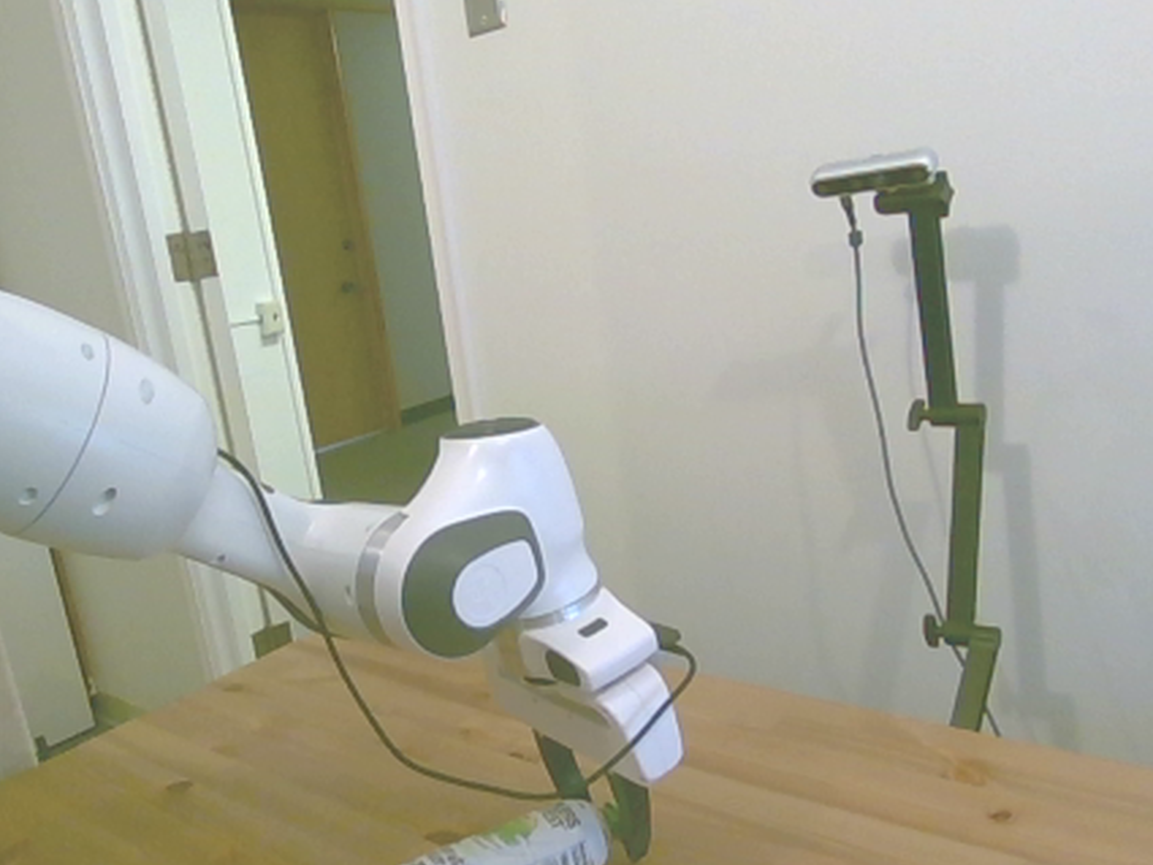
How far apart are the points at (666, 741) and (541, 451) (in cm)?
21.2
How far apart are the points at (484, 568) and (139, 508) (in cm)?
22.0
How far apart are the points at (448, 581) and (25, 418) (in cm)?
26.0
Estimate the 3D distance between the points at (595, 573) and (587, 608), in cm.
2.8
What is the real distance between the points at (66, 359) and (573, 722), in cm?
43.7
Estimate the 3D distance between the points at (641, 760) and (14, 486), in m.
0.422
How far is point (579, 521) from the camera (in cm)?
73.6
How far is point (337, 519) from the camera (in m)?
0.725
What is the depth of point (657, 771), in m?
0.717
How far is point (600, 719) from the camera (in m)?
0.740
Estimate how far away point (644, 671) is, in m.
0.722
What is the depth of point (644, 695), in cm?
71.2
